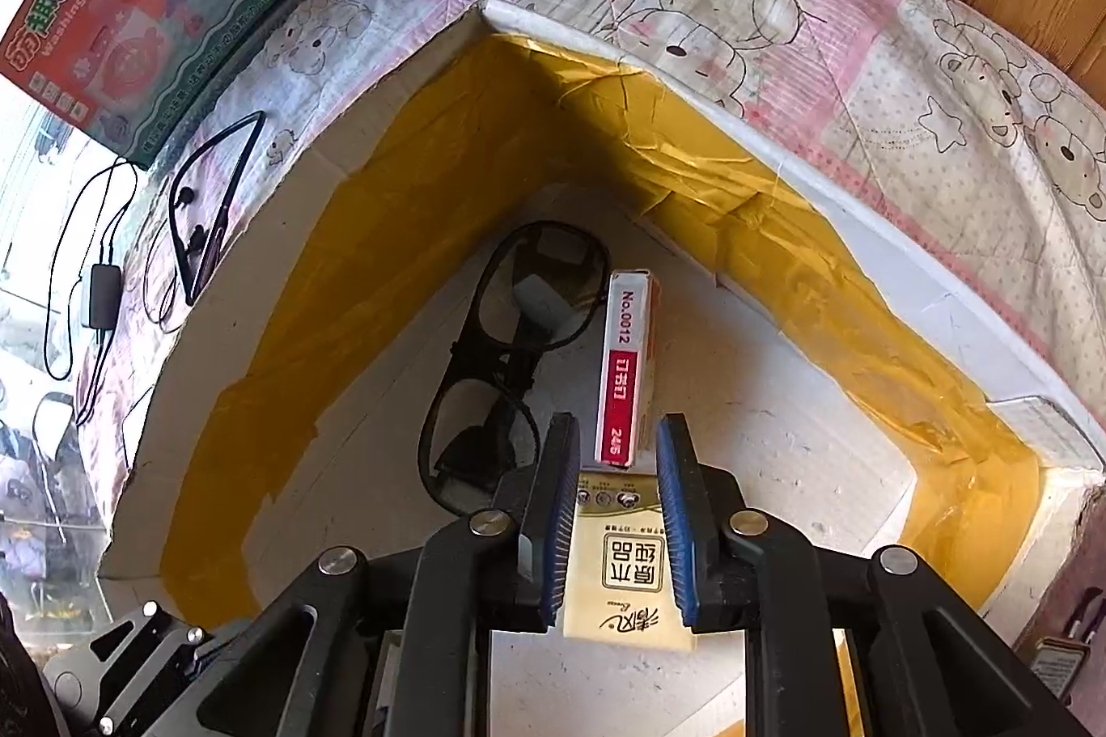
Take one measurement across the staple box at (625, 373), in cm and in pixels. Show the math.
True size ≈ 7.0 cm
Edge pixels: (618, 468), (633, 269)
Apparent size = sqrt((633 - 618)^2 + (468 - 269)^2) = 200 px
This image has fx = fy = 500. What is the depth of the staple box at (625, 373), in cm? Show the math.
Distance = focal length * true size / apparent size = 500 * 7.0 / 200 = 17.5 cm
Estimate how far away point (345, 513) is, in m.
0.21
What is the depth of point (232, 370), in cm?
14.6
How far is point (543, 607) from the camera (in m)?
0.07
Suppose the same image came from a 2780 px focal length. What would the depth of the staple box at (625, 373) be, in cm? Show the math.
Distance = focal length * true size / apparent size = 2780 * 7.0 / 200 = 97.3 cm
